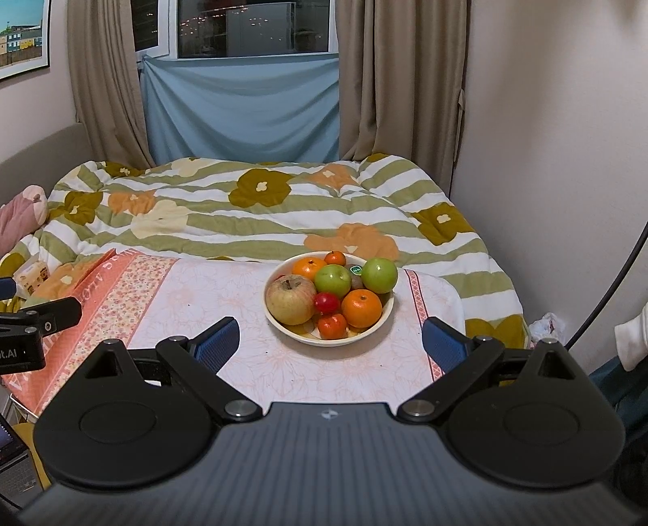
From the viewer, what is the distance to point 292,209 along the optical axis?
103.9 cm

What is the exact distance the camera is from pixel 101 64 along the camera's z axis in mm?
1064

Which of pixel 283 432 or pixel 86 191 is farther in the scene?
pixel 86 191

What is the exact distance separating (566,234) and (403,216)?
0.57 meters

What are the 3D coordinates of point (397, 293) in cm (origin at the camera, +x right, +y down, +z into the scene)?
(11.9, 7.6, 50.1)

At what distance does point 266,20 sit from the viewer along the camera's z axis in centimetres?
126.9

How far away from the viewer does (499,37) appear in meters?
0.88

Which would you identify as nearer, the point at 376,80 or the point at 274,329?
the point at 274,329

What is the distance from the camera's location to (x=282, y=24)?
1290 mm

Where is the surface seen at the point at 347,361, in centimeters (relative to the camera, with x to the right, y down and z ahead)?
(2.7, 15.3, 39.1)

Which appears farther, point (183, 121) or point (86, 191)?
point (183, 121)

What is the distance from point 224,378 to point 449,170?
1529 mm

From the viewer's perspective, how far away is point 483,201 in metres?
1.26

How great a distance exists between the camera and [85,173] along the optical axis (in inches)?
43.26

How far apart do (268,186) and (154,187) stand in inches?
22.58

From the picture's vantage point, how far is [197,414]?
0.05m

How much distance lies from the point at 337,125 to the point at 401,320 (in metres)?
1.40
